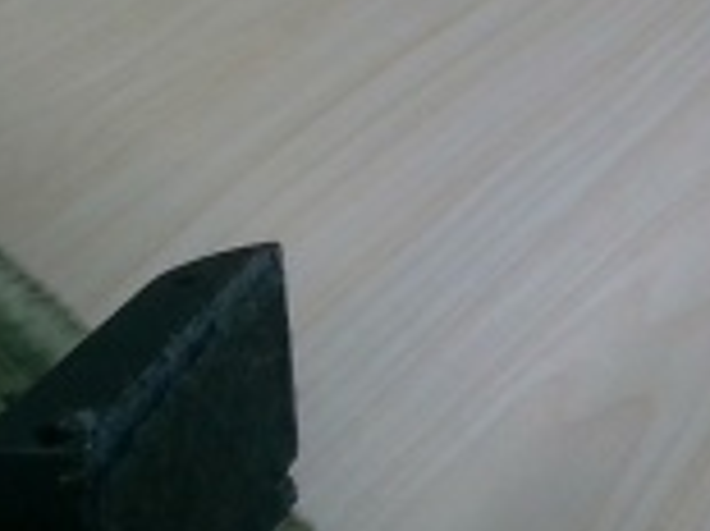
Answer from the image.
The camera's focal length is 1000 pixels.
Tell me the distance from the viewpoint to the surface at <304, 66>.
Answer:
The depth is 0.326 meters.
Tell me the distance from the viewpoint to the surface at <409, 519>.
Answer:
The depth is 0.243 meters.
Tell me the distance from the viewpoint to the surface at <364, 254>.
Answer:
The depth is 0.285 meters.
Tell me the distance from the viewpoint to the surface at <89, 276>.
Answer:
The depth is 0.293 meters.
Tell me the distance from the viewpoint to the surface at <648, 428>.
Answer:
The depth is 0.247 meters.
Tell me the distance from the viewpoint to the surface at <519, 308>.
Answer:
The depth is 0.270 meters.
